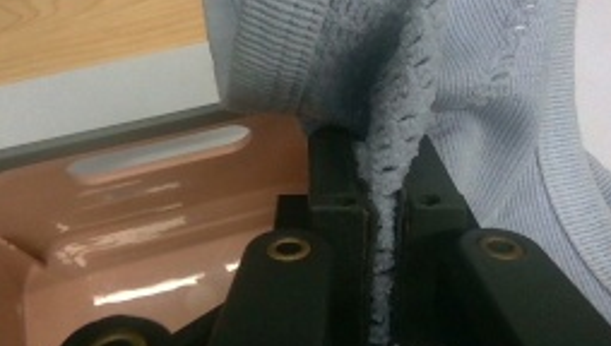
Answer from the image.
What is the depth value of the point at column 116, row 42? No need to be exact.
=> 0.37m
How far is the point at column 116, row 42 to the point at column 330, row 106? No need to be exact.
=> 0.31m
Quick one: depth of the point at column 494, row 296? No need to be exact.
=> 0.06m
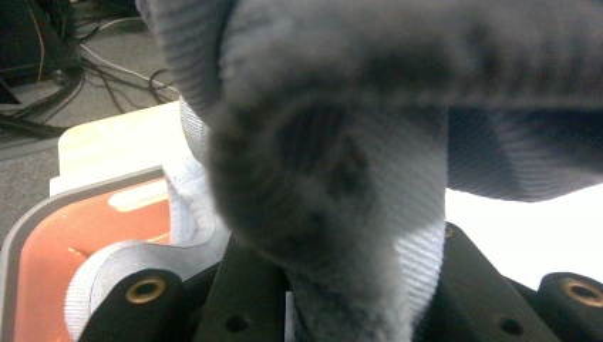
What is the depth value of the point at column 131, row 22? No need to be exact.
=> 1.59m
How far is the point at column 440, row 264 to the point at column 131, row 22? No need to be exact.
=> 1.95m
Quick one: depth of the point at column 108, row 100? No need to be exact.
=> 1.25m
